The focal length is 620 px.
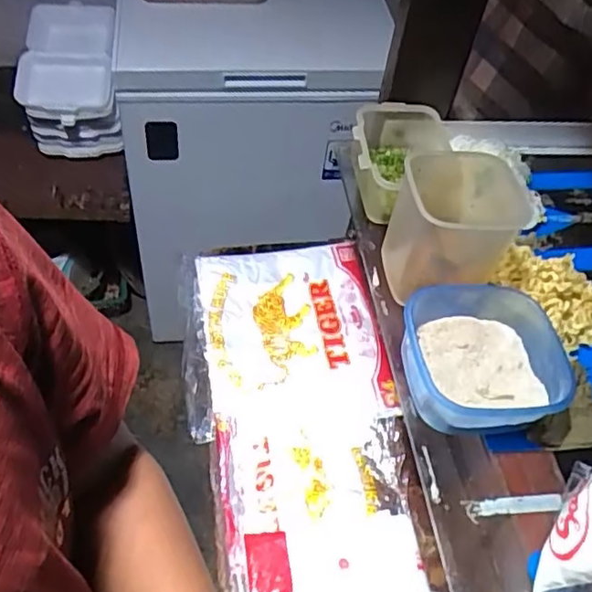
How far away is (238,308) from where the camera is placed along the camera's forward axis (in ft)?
2.410

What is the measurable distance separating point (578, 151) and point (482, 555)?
509 mm

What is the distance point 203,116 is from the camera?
125.2 cm

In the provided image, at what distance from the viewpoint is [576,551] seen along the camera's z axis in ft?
1.312

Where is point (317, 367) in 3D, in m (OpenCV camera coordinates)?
(0.023, 0.079, 0.684)

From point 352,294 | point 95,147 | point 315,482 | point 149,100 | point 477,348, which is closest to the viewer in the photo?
point 477,348

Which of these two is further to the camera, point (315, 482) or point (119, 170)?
point (119, 170)

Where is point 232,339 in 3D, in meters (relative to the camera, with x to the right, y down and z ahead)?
(-0.072, 0.049, 0.702)

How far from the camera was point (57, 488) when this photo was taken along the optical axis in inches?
12.12

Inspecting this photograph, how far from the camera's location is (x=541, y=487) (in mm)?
483

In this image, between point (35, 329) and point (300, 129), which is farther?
point (300, 129)

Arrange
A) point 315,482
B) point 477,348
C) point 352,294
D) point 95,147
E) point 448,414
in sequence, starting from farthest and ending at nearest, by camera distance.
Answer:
point 95,147 > point 352,294 > point 315,482 > point 477,348 > point 448,414

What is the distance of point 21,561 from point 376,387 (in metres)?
0.472

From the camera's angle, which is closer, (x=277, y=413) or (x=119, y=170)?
(x=277, y=413)

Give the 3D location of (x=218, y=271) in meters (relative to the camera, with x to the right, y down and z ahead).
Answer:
(-0.095, -0.029, 0.766)

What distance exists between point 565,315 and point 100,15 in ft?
3.893

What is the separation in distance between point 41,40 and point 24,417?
133.8cm

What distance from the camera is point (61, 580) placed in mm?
279

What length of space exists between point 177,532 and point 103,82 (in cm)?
112.6

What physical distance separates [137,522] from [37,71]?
1140mm

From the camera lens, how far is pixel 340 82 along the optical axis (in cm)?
119.3

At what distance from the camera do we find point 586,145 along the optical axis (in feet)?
2.545

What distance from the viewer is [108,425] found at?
0.362 m
